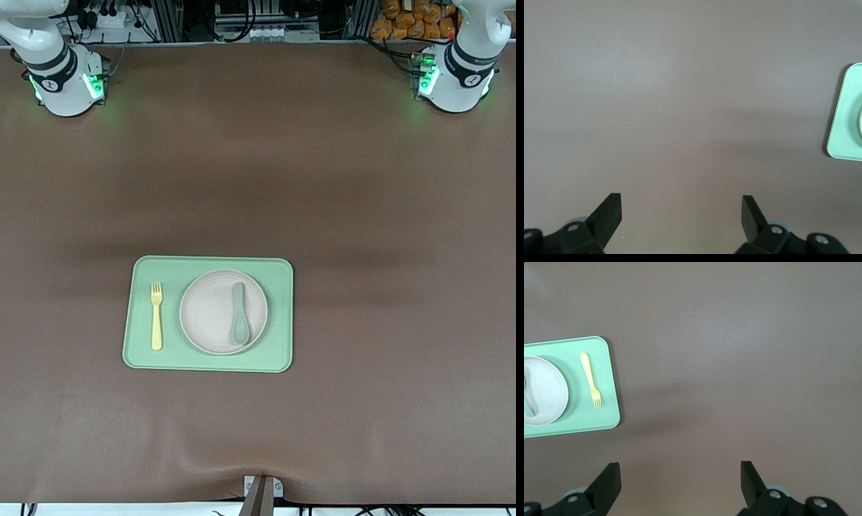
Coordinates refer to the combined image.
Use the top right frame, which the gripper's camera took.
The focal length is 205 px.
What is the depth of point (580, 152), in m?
0.590
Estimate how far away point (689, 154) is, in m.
0.593
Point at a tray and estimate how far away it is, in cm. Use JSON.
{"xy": [846, 121], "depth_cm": 57.4}
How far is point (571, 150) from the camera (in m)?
0.588
